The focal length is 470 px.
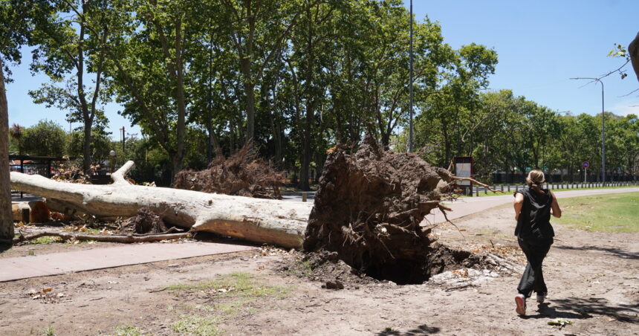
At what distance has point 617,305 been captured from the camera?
5184 mm

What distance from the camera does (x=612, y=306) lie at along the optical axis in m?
5.15

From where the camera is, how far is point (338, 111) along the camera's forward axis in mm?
34125

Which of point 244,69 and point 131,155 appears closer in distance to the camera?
point 244,69

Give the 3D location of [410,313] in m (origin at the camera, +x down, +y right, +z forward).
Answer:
(1.50, 0.94, 4.89)

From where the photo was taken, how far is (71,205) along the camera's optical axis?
1186cm

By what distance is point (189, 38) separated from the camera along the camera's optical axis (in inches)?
1107

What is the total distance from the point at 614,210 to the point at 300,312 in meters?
18.2

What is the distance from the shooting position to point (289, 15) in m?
30.0

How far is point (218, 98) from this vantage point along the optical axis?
1256 inches

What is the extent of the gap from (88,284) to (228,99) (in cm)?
2783

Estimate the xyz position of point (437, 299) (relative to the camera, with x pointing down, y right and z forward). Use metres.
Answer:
(1.53, 1.37, 5.50)

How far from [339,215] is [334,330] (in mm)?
3029

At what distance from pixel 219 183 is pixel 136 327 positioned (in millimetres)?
8916

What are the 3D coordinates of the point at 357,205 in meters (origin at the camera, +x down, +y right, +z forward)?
(0.57, 0.58, 7.22)

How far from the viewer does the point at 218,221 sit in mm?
9500

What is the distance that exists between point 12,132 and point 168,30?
28865 mm

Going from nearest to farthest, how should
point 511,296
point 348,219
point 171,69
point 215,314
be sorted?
point 215,314, point 511,296, point 348,219, point 171,69

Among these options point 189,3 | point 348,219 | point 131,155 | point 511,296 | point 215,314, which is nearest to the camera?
point 215,314

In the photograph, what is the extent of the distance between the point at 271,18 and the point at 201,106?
28.1ft

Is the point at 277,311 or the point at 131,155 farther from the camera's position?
the point at 131,155

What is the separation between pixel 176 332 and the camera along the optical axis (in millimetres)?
4098

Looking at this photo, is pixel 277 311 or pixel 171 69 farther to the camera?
pixel 171 69
